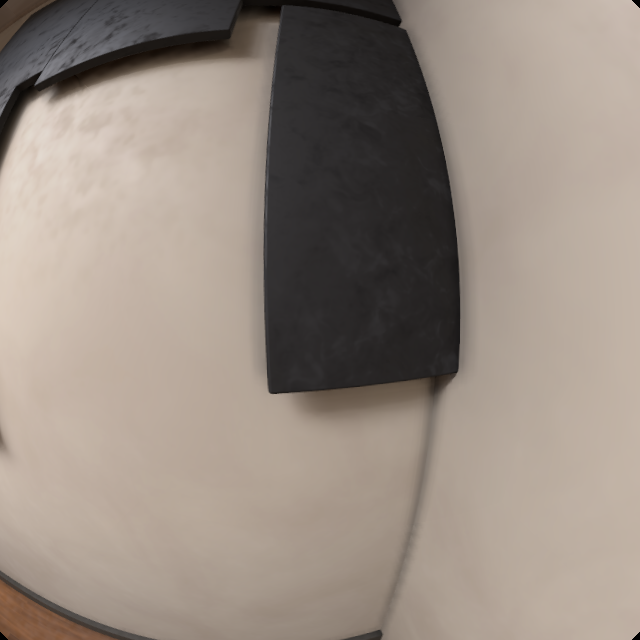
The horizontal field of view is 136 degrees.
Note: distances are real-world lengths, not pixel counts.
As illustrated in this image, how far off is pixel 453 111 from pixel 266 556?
932 mm

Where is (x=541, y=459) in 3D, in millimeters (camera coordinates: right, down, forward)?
(268, 169, 216)

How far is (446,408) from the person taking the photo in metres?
0.42

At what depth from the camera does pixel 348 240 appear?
0.35m

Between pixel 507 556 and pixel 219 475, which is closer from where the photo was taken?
pixel 507 556

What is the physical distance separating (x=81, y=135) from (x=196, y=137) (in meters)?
0.28

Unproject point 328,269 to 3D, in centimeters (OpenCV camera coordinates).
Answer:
(1.1, -6.5, 34.3)

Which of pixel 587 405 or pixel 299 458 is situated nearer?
pixel 587 405

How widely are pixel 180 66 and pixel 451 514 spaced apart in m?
1.03

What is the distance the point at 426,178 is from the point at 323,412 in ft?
1.36

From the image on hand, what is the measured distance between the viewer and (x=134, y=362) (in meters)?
0.35

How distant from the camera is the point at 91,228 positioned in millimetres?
320

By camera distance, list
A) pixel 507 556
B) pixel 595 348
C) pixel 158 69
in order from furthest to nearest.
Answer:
pixel 158 69 → pixel 507 556 → pixel 595 348

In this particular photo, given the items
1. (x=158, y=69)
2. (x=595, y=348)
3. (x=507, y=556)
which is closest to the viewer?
(x=595, y=348)

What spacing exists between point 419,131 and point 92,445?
81.4cm

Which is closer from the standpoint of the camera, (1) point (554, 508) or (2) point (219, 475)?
(1) point (554, 508)

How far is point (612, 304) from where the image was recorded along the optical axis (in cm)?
14.5

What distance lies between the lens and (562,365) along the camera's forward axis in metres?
0.21

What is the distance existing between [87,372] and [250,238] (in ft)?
1.19

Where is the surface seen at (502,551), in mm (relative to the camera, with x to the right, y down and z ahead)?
(271, 344, 226)

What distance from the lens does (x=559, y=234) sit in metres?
0.20

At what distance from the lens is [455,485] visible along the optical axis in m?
0.37

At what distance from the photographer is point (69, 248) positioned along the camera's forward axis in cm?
31.1
